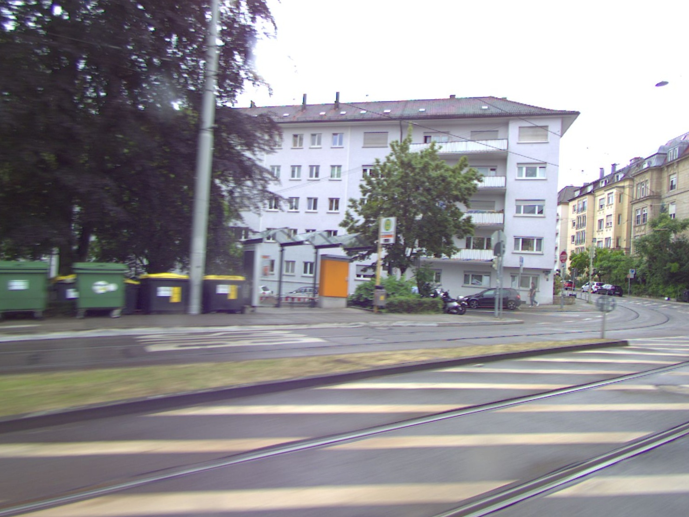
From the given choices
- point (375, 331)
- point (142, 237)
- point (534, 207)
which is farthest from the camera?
point (534, 207)

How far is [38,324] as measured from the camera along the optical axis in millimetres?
10123

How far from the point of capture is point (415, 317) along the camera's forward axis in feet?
51.5

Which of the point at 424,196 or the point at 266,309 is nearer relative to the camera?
the point at 266,309

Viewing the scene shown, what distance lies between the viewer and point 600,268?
70.9 meters

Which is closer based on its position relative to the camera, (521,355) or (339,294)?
(521,355)

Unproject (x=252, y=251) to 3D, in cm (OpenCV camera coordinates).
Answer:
(-314, -22, 1532)

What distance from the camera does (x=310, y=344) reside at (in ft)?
31.5

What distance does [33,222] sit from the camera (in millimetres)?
12368

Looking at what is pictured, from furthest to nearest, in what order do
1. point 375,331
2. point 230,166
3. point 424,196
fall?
point 424,196 → point 230,166 → point 375,331

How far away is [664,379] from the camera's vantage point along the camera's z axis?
729 centimetres

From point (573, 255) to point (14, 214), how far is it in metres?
79.4

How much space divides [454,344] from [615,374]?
3016 mm

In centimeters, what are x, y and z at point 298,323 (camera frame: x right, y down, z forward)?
(-132, 179, 1299)

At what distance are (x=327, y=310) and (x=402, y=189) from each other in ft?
38.0

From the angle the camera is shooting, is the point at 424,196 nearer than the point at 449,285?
Yes

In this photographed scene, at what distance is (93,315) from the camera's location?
11790 mm

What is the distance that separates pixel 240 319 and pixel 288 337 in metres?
2.56

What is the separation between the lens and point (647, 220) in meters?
59.5

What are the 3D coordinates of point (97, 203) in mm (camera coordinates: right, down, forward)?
(-7067, -1517, 12633)

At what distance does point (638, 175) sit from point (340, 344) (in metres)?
73.2

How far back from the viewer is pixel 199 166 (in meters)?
13.9

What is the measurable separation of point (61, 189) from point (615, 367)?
1381cm
